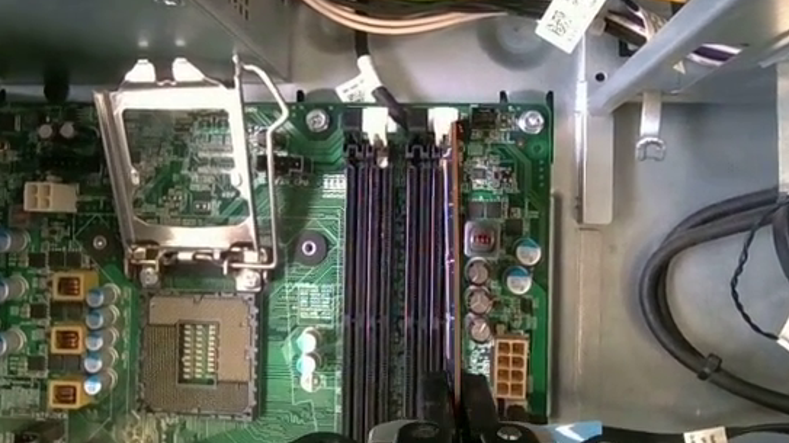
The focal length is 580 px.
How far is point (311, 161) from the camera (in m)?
0.20
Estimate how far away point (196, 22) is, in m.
0.14
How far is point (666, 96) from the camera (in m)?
0.18
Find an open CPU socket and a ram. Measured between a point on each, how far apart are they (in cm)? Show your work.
Open CPU socket: pixel (202, 352), depth ≈ 19.6 cm
Ram: pixel (456, 392), depth ≈ 15.1 cm
Offset in the image plane ≈ 8.4 cm
Depth offset = 19.6 − 15.1 = 4.5 cm
Distance = √(offset in the image plane² + depth offset²) = √(8.4² + 4.5²) = 9.5 cm
